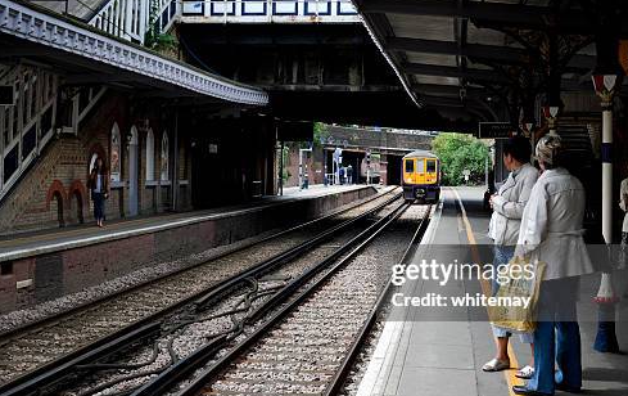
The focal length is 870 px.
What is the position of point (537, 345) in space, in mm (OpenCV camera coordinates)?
(1498, 986, 5848)

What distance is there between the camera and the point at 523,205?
628cm

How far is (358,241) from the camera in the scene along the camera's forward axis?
25136 millimetres

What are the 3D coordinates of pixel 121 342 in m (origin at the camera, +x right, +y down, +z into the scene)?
(-2.13, 1.60, 9.60)

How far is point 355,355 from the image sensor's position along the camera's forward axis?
351 inches

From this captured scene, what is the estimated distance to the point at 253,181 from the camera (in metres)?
42.8

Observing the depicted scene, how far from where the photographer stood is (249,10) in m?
29.0

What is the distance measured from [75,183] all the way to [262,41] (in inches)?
429

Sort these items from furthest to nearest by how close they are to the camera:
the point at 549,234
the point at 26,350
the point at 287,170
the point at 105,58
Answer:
the point at 287,170, the point at 105,58, the point at 26,350, the point at 549,234

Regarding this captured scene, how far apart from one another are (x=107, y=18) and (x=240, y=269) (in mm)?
9934

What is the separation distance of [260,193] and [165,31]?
17.6 m

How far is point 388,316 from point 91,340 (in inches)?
150

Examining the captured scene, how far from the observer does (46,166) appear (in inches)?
758

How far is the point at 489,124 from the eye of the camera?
71.4 ft

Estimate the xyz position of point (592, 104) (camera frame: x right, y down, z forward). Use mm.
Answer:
(6181, -2065, 19377)

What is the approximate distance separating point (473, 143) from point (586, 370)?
72.9m

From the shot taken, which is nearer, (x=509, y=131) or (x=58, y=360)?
(x=58, y=360)

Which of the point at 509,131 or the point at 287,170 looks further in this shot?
the point at 287,170

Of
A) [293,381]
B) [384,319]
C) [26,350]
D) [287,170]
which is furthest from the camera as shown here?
[287,170]

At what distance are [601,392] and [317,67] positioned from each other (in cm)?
2484

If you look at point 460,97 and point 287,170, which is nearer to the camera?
point 460,97

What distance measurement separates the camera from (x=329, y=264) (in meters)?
18.7

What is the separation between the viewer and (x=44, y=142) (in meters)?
19.4
